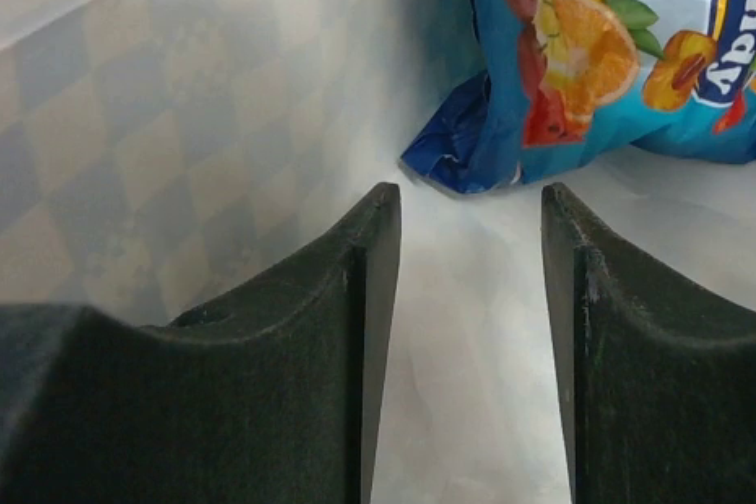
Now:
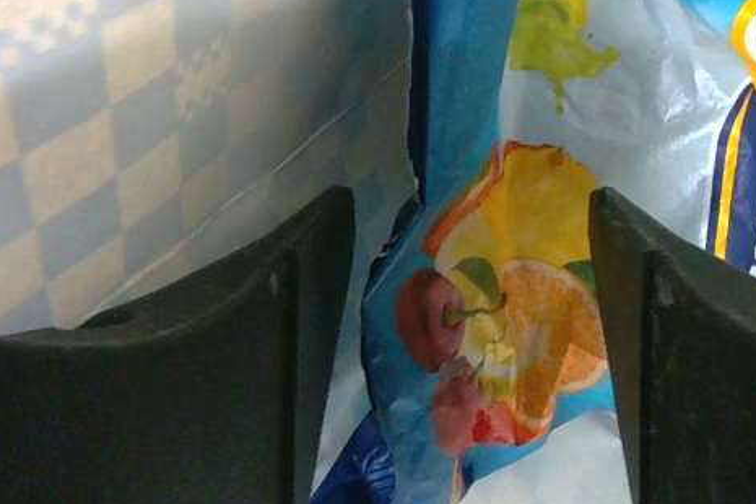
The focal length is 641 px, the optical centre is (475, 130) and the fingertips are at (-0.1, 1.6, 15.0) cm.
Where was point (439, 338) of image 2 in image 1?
[521, 1]
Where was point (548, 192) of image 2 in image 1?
out of view
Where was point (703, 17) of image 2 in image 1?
out of view
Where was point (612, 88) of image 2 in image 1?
out of view
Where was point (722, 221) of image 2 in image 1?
out of view
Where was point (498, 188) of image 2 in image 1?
out of view
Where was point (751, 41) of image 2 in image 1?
out of view
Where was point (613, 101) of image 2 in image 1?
out of view
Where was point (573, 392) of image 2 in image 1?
[604, 105]
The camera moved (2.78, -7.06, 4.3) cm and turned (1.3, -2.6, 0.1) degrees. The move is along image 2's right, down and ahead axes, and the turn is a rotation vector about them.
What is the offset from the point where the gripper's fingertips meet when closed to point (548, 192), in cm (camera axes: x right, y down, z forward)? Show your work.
Match in image 1: out of view, so can't triangulate
Depth ≈ 14.8 cm
Right of the camera = (x − centre x) × depth / focal length = (548 − 475) × 14.8 / 641 = 1.7 cm
Down from the camera = (y − centre y) × depth / focal length = (192 − 130) × 14.8 / 641 = 1.4 cm
Offset = (right, down, depth) − fingertips = (1.7, 1.4, 14.8) − (-0.1, 1.6, 15.0) = (1.8, -0.2, -0.2) cm
Would closing now pinch that exact spot? yes
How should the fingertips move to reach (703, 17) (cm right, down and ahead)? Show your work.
Match in image 1: out of view, so can't triangulate
Depth ≈ 14.2 cm
Right of the camera = (x − centre x) × depth / focal length = (703 − 475) × 14.2 / 641 = 5.1 cm
Down from the camera = (y − centre y) × depth / focal length = (17 − 130) × 14.2 / 641 = -2.5 cm
Offset = (right, down, depth) − fingertips = (5.1, -2.5, 14.2) − (-0.1, 1.6, 15.0) = (5.2, -4.1, -0.8) cm
Would closing now pinch that exact spot? no
